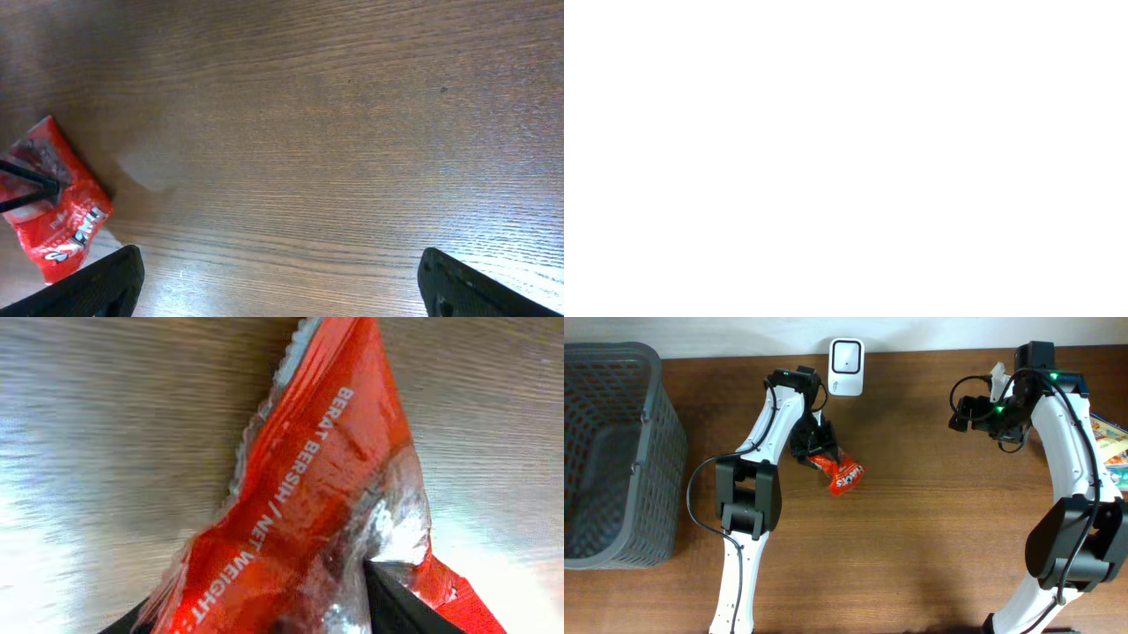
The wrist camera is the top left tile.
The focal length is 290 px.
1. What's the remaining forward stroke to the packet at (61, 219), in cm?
16.0
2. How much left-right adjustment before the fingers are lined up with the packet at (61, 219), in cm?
left by 22.1
